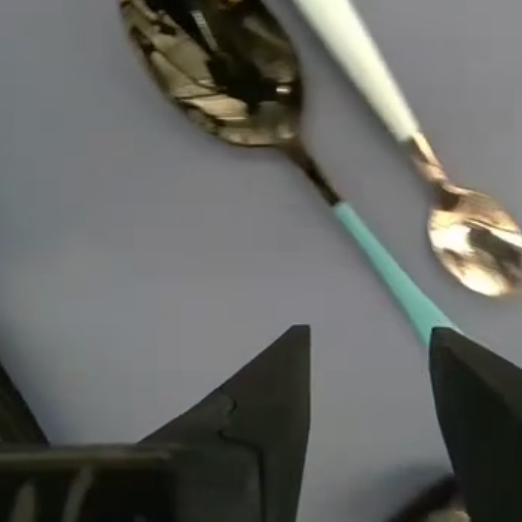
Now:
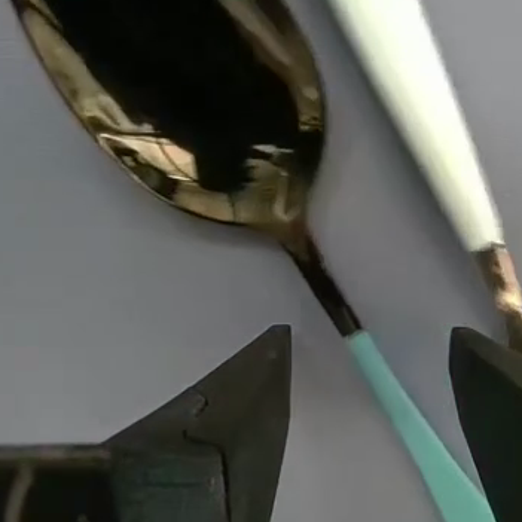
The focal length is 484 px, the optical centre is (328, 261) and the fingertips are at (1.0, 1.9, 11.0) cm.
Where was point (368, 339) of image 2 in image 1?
[348, 207]
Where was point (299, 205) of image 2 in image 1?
[295, 127]
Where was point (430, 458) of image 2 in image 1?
[401, 286]
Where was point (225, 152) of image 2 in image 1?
[248, 100]
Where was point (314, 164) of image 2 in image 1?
[299, 99]
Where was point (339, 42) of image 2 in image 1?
[304, 22]
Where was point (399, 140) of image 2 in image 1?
[346, 80]
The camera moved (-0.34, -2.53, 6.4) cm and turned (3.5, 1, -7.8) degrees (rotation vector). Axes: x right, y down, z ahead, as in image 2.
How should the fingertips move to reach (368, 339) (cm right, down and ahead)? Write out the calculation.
Match in image 1: (348, 207)
Lens distortion: small
With the camera's turn undone = (348, 207) rotated by (-3.5, -1, 7.8) degrees = (345, 239)
Shift in y = 239 - 339 = -100 px
Pixels from centre = 239 - 261 = -22 px
Depth = (focal length × move down - pixels from centre × move ahead) / shift = (484 × (-2.53) - (-22) × 6.4) / (-100) = (-1224.52 - (-140.8)) / (-100) = -1083.72 / (-100) = 10.8 cm
Right of the camera = (x - centre x) × depth / focal length = (368 - 328) × 10.8 / 484 = 0.9 cm
Down from the camera = (y - centre y) × depth / focal length = (339 - 261) × 10.8 / 484 = 1.7 cm
From the fingertips = (right, down, depth) - fingertips = (0.9, 1.7, 10.8) - (1.0, 1.9, 11.0) = (-0.1, -0.2, -0.2) cm
Would the fingertips close on that exact spot? yes
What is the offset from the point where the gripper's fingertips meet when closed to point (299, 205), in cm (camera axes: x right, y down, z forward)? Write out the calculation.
Match in image 1: (295, 127)
Lens distortion: small
With the camera's turn undone = (295, 127) rotated by (-3.5, -1, 7.8) degrees = (303, 154)
Shift in y = 154 - 205 = -51 px
Pixels from centre = 154 - 261 = -107 px
Depth = (focal length × move down - pixels from centre × move ahead) / shift = (484 × (-2.53) - (-107) × 6.4) / (-51) = (-1224.52 - (-684.8)) / (-51) = -539.72 / (-51) = 10.6 cm
Right of the camera = (x - centre x) × depth / focal length = (299 - 328) × 10.6 / 484 = -0.6 cm
Down from the camera = (y - centre y) × depth / focal length = (205 - 261) × 10.6 / 484 = -1.2 cm
From the fingertips = (right, down, depth) - fingertips = (-0.6, -1.2, 10.6) - (1.0, 1.9, 11.0) = (-1.6, -3.1, -0.4) cm
Would the fingertips close on that exact spot? no
